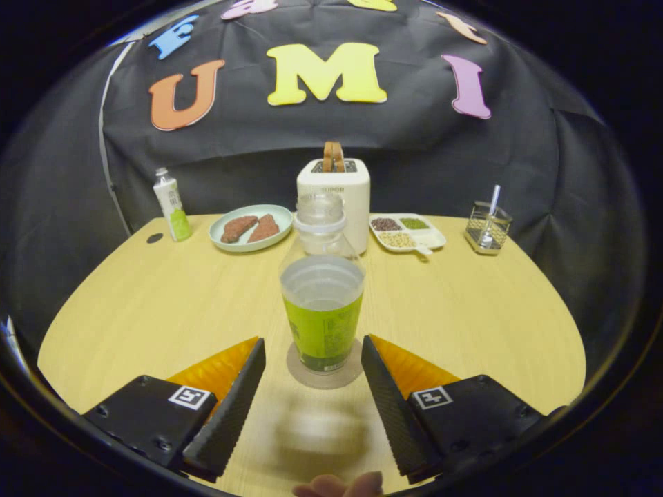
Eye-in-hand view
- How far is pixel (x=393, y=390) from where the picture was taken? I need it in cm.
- 7.9 cm
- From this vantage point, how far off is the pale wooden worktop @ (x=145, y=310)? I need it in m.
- 0.265 m
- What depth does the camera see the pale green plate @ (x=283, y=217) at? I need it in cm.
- 52.7 cm
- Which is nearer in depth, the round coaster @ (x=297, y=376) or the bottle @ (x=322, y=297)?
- The bottle
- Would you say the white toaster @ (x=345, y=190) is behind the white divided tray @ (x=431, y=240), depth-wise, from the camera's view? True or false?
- False
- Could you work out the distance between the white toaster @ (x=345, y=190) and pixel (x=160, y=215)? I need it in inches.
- 29.2 in
